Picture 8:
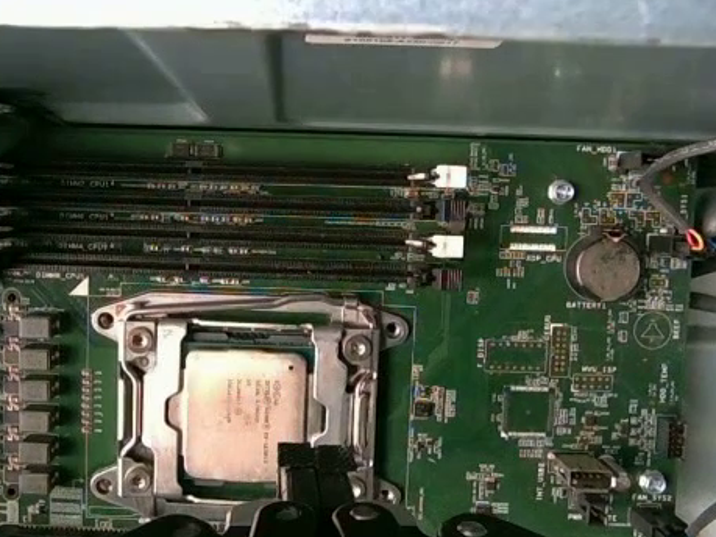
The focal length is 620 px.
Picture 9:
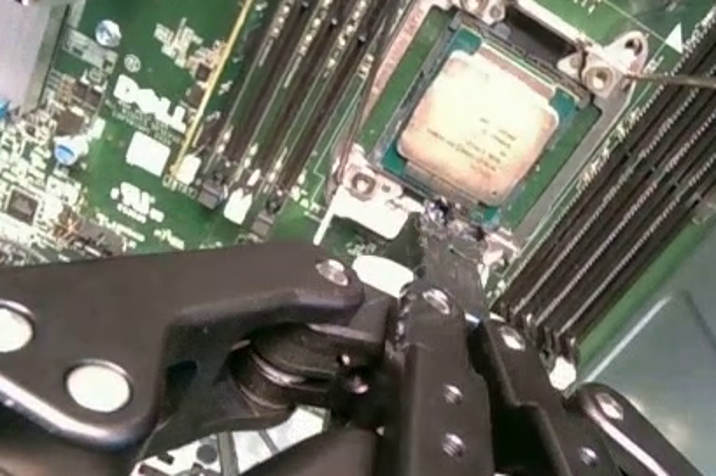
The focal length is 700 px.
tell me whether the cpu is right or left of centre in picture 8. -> Left
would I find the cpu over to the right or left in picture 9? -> Right
